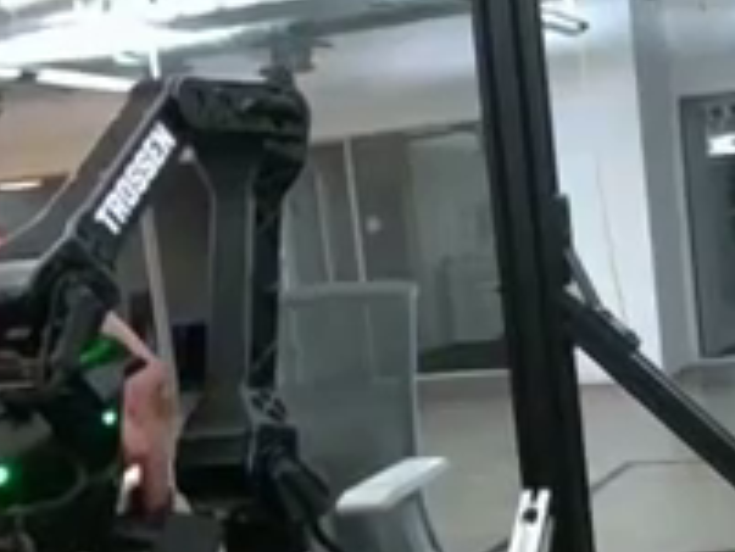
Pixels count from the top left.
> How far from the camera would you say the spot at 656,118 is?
538.4 centimeters
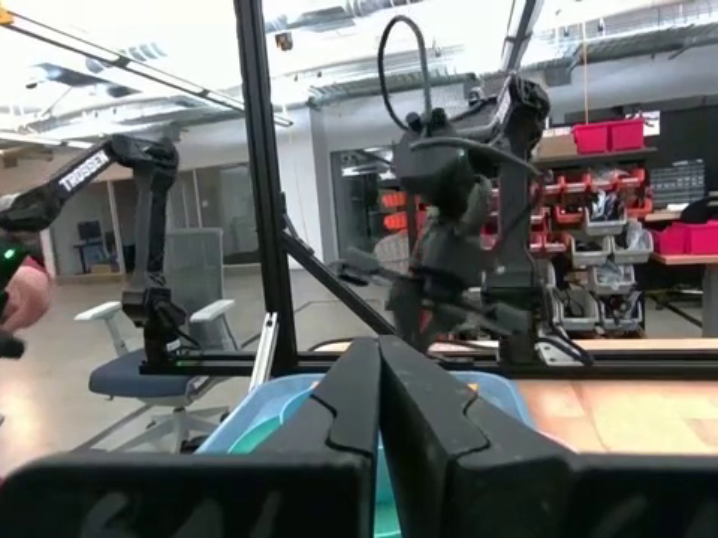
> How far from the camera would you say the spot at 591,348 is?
78.0 centimeters
